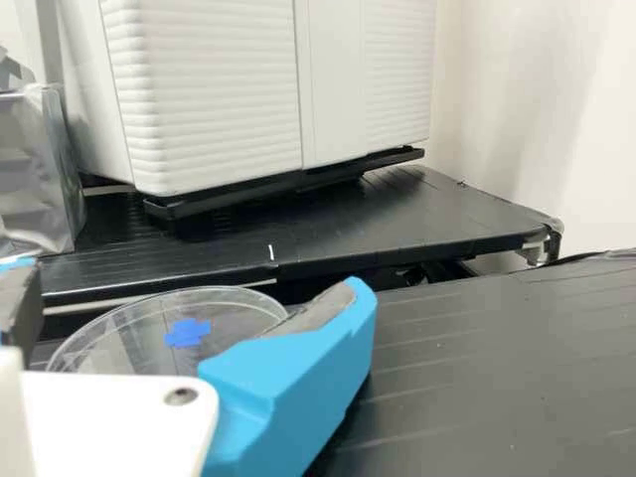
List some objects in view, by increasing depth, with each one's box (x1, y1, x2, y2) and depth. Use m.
1. white ribbed machine: [18, 0, 435, 197]; 0.283 m
2. silver foil bag: [0, 58, 85, 257]; 0.308 m

